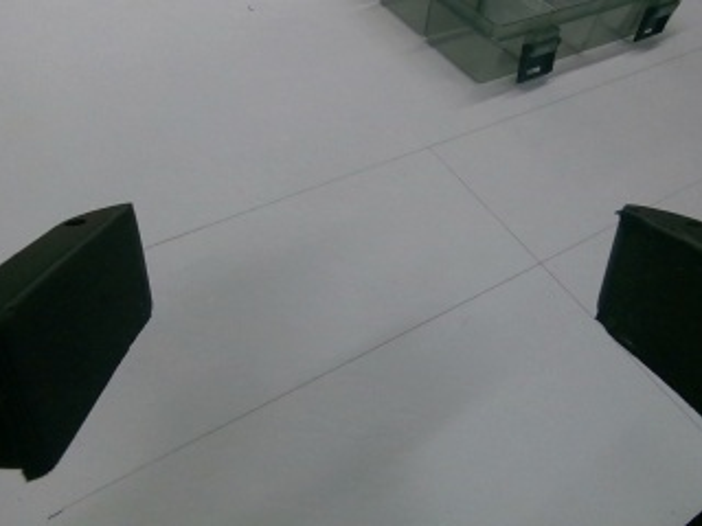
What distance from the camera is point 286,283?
0.210 meters

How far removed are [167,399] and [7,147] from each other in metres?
0.173

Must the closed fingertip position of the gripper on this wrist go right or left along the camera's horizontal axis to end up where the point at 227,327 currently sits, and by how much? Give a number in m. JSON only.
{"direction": "left", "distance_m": 0.054}

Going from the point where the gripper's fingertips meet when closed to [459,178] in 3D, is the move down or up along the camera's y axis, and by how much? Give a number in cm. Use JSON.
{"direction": "up", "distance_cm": 4.1}

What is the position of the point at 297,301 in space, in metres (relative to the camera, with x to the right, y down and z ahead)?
(-0.023, 0.017, 0.206)

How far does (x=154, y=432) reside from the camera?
168mm

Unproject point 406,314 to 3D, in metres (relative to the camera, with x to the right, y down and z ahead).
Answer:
(0.024, 0.022, 0.206)

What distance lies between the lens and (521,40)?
293mm

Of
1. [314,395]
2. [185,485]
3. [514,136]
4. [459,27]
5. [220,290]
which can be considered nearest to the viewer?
[185,485]

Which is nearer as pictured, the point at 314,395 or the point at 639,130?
the point at 314,395

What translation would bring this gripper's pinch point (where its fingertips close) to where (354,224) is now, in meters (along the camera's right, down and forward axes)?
(-0.001, -0.014, 0.126)

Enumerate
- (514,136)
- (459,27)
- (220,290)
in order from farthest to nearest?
(459,27), (514,136), (220,290)

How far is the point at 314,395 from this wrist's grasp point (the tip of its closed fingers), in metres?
0.094

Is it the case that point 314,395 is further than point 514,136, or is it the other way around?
point 514,136

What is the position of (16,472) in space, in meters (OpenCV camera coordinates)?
(-0.113, 0.071, 0.157)

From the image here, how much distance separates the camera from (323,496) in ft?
0.527

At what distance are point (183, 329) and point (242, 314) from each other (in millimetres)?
25

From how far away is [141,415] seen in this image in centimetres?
17.2

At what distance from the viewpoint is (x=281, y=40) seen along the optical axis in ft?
1.076

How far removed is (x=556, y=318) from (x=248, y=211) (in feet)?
0.495

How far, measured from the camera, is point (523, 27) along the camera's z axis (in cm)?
28.5

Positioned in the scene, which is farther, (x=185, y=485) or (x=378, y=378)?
(x=378, y=378)

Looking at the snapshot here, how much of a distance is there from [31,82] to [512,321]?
302 mm

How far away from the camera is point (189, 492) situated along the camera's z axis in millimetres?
158

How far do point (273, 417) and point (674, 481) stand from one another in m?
0.148

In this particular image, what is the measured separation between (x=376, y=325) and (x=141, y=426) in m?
0.097

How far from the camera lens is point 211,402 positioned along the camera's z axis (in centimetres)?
17.7
